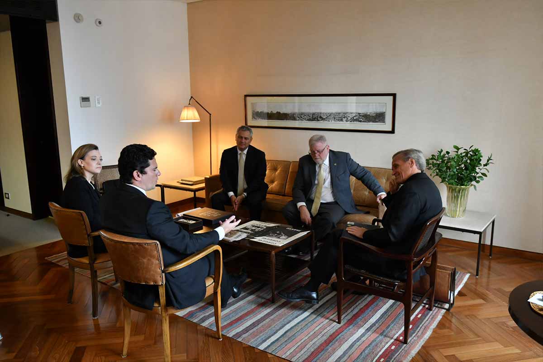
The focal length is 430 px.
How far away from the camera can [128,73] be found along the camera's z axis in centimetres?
573

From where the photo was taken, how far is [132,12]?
225 inches

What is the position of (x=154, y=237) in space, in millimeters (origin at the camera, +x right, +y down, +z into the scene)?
(-688, 335, 2520)

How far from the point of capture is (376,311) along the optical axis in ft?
11.0

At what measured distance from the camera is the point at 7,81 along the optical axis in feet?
18.6

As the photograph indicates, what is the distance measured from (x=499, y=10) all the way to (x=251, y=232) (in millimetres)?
3251

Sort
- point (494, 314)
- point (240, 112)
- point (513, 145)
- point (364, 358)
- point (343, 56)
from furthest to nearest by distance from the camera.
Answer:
point (240, 112) > point (343, 56) > point (513, 145) > point (494, 314) > point (364, 358)

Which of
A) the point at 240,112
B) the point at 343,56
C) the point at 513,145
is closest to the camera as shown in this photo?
the point at 513,145

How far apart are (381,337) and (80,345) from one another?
6.86 ft

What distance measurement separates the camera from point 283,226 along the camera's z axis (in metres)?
3.92

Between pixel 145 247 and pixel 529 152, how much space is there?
12.6 feet

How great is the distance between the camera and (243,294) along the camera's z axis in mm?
3656

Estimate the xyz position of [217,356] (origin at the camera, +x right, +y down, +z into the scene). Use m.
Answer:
(-0.35, 1.15, 2.79)

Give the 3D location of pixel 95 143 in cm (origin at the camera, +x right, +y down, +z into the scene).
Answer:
(-222, -47, 540)

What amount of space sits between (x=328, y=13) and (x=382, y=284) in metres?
3.31

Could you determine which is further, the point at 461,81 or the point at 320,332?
the point at 461,81

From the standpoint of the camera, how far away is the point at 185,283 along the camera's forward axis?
2.63 m

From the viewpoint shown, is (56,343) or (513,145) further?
(513,145)

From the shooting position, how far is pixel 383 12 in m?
4.80

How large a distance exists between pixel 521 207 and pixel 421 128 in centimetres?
129

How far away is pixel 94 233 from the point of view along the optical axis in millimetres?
3170

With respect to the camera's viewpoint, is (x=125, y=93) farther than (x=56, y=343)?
Yes

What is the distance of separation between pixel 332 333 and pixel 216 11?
4.80 meters
